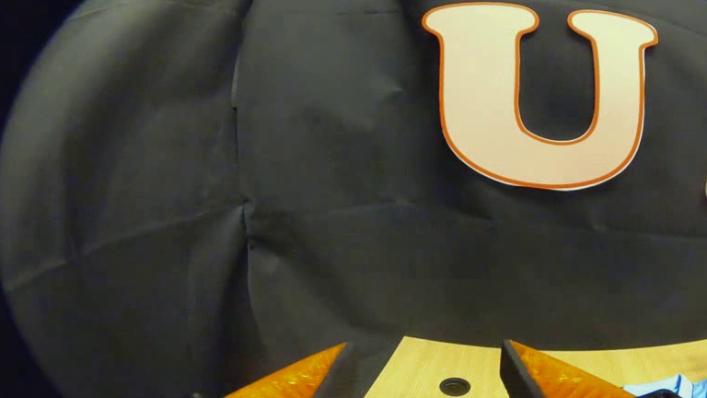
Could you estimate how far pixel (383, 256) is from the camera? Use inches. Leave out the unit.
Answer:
19.2
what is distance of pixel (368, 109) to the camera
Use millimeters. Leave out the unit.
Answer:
429
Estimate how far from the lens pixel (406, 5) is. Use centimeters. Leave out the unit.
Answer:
37.2
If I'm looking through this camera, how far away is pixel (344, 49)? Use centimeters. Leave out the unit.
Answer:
40.9
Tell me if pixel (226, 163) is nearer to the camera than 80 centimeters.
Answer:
Yes.
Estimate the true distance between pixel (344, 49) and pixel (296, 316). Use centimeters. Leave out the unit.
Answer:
51.4
